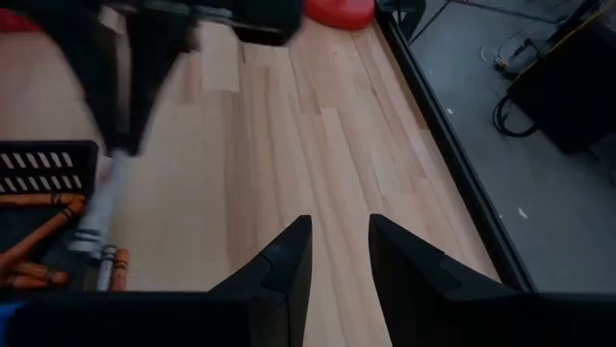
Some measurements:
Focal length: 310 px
How far in the gripper's pointing direction does the black basket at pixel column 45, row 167 lie beyond the fingertips? A rough figure will do.
=> about 5 inches
does the gripper need to shift right to line up with the black basket
Write 1 for yes and 0 for no.
=> 0
